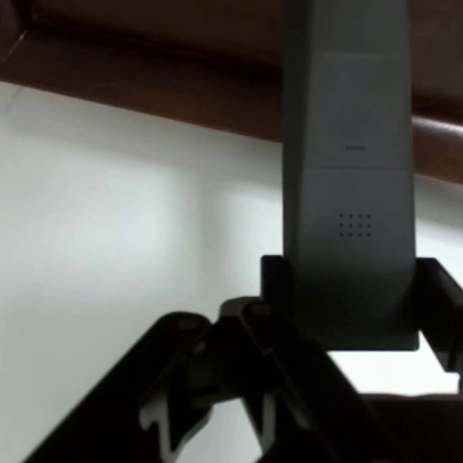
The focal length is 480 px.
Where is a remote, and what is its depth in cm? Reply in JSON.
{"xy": [356, 192], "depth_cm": 15.9}
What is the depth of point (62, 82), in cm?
30.6
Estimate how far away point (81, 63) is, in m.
0.303
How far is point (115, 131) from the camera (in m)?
0.453
